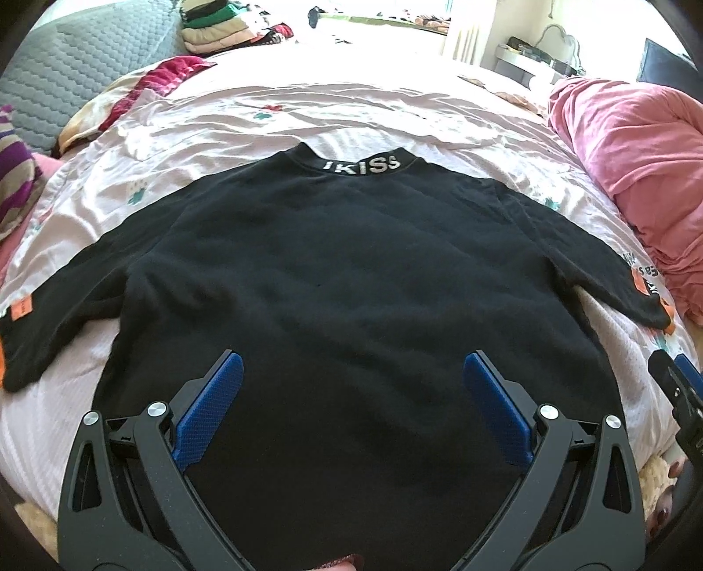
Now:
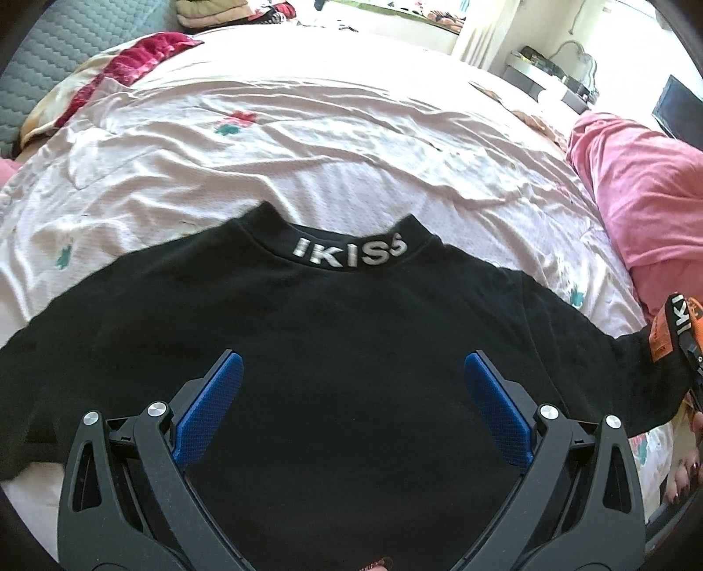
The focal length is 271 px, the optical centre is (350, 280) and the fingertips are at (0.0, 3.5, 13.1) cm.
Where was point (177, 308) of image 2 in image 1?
[244, 195]
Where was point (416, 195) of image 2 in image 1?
[406, 142]
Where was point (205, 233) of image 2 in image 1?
[262, 160]
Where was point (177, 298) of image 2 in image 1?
[244, 191]
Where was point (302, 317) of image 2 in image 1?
[331, 196]
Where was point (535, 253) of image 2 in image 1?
[507, 173]
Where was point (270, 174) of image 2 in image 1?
[300, 136]
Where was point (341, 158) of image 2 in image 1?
[349, 125]
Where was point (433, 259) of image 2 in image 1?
[421, 170]
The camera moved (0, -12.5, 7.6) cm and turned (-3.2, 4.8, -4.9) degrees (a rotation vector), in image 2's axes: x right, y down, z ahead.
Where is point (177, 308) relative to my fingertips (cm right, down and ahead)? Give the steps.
Same point in image 1: (244, 195)
Lens distortion: too large to triangulate
Depth ≈ 15.6 cm
Right of the camera ≈ -11.8 cm
Down from the camera ≈ 1.9 cm
From the fingertips = (right, down, depth) − fingertips = (-11.8, 1.9, 15.6) − (0.0, 3.5, 13.1) = (-11.8, -1.6, 2.5) cm
Would the fingertips close on that exact spot? no
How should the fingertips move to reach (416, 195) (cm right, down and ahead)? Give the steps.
Same point in image 1: (406, 142)
Lens distortion: too large to triangulate
Depth ≈ 27.8 cm
Right of the camera ≈ 7.1 cm
Down from the camera ≈ -9.1 cm
From the fingertips = (right, down, depth) − fingertips = (7.1, -9.1, 27.8) − (0.0, 3.5, 13.1) = (7.1, -12.6, 14.7) cm
Would the fingertips close on that exact spot? no
